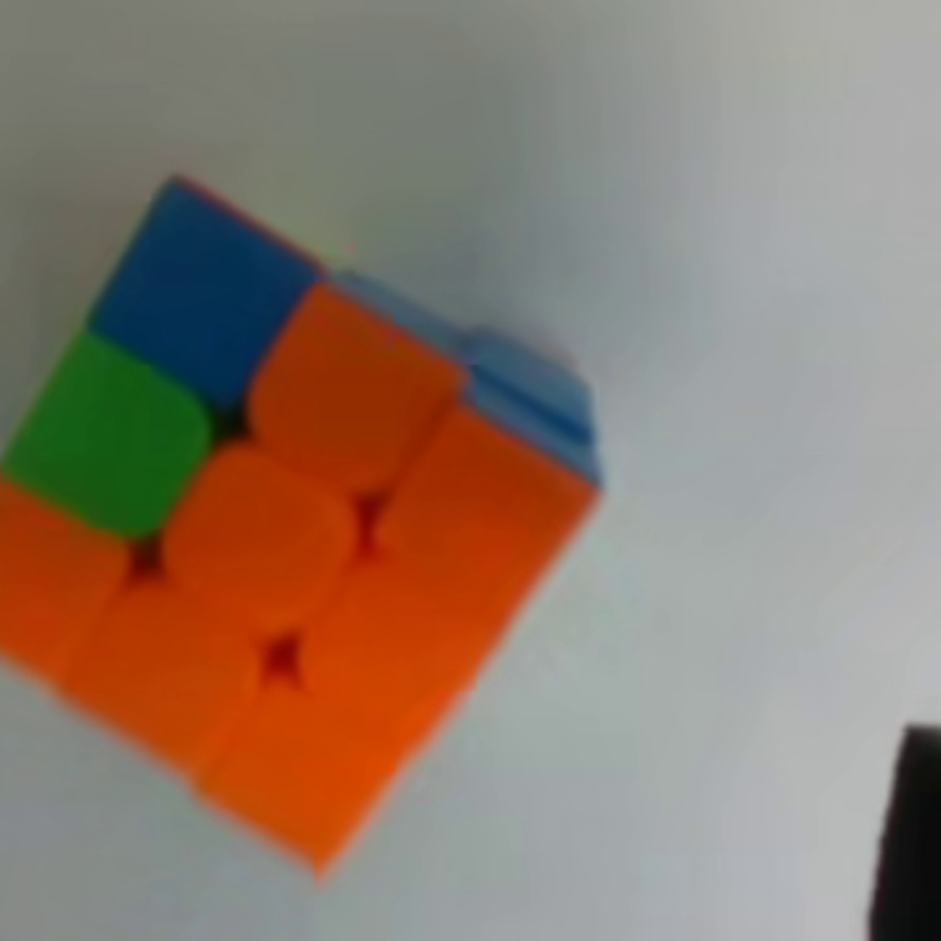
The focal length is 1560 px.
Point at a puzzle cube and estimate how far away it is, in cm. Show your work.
Position in the image: (276, 506)
Edges: (52, 379), (491, 649)
Size in pixels = sqrt((491 - 52)**2 + (649 - 379)**2) = 515 px
Real size ~ 5.3 cm
Depth = focal length * real size / size in pixels = 1560 * 5.3 / 515 = 16.1 cm
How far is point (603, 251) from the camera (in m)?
0.213
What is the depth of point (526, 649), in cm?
22.7
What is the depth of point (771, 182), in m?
0.209
